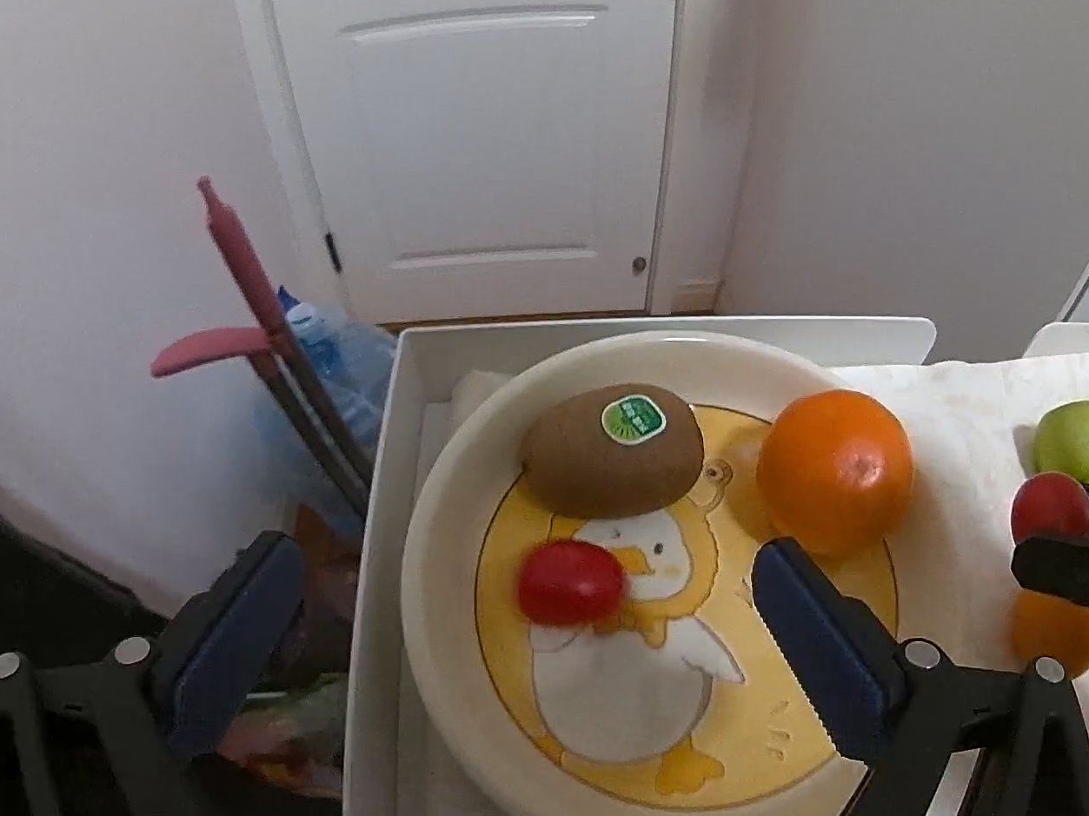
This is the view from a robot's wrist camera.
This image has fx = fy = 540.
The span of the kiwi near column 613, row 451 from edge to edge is 6 cm.
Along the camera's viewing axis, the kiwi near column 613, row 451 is 17 cm out.
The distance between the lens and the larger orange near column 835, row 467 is 15 cm.
